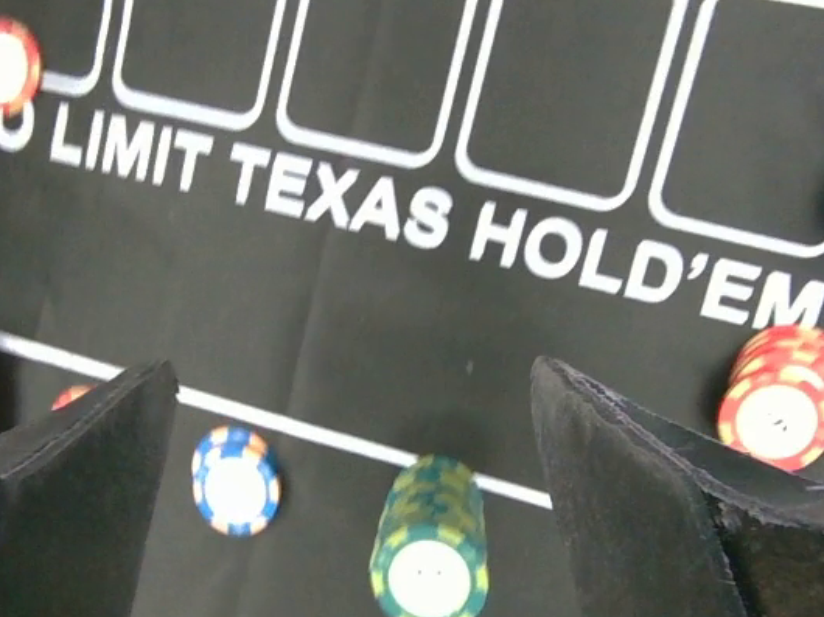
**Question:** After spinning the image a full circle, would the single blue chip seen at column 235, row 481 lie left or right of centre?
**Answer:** Left.

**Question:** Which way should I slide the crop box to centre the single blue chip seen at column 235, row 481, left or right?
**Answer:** Left.

